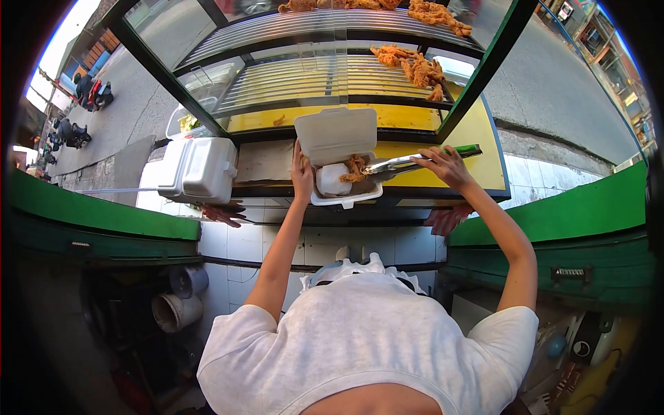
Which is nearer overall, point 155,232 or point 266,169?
point 266,169

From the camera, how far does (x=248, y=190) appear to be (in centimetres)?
57.7

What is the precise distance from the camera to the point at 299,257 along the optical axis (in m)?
1.36

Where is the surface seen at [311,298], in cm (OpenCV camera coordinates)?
(-3.2, 11.8, 24.5)

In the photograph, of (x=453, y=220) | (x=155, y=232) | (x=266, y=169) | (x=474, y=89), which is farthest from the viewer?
(x=155, y=232)

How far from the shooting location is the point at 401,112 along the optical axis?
1.902 feet

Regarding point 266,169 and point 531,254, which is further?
point 266,169

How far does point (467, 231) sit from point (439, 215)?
2.051 ft

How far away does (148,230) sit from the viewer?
0.87 m

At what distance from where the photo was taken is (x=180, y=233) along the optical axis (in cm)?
116.0

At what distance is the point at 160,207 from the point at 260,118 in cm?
162.9

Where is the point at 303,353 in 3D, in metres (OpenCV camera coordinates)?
(-0.034, 0.152, 0.176)

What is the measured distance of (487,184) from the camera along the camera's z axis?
0.57 metres

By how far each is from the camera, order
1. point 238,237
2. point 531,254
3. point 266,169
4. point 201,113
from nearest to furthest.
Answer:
point 531,254
point 201,113
point 266,169
point 238,237

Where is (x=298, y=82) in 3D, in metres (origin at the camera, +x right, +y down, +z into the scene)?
(-0.117, -0.365, 0.560)

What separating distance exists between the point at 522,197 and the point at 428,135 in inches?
61.97

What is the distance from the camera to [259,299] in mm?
320

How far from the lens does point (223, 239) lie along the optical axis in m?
1.41

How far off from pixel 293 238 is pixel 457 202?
55.2 centimetres

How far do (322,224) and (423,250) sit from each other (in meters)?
0.70

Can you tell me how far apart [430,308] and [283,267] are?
309 millimetres

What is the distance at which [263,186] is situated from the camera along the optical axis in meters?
0.57

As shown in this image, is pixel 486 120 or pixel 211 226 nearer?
pixel 486 120
